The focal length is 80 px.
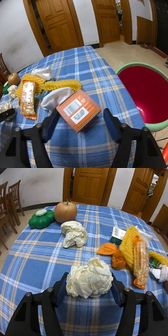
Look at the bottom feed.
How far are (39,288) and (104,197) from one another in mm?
1905

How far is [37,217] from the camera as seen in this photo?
0.637ft

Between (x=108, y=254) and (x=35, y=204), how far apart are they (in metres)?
2.13

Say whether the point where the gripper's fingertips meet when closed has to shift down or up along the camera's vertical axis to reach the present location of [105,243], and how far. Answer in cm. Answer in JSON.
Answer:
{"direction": "up", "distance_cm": 5.5}

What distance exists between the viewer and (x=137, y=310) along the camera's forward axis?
9.2 centimetres

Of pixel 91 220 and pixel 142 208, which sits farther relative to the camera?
pixel 142 208

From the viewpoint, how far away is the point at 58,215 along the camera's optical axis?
189mm

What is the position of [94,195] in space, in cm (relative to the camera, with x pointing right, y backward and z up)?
(23.0, -153.4, 133.9)

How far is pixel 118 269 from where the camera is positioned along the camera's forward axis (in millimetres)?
146

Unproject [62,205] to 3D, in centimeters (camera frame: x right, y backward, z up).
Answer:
(-5.8, -18.1, 12.3)

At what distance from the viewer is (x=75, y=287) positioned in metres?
0.09

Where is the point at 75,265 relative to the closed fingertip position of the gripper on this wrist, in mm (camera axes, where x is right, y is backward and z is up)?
(-25, -15, 13)

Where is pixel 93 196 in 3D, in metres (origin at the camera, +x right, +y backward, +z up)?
(0.214, -1.566, 1.324)

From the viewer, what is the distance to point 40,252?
153mm

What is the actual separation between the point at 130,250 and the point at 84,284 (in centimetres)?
10.2

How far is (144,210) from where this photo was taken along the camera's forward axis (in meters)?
1.66

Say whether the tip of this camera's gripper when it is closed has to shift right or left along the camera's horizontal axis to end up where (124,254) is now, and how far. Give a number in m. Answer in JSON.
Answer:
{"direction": "right", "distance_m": 0.061}

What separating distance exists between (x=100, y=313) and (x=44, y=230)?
228mm

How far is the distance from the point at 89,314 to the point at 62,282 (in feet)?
0.22

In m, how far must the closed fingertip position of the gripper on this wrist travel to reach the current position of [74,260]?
0.04

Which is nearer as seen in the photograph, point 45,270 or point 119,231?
point 45,270

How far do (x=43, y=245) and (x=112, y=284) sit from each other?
0.16 meters

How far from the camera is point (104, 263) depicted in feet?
0.35

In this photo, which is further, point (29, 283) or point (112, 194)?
point (112, 194)

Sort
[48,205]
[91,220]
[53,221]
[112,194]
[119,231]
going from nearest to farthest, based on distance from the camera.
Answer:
[119,231], [53,221], [91,220], [112,194], [48,205]

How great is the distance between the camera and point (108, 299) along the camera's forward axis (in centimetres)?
11.0

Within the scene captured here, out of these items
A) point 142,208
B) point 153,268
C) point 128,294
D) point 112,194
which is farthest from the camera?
point 142,208
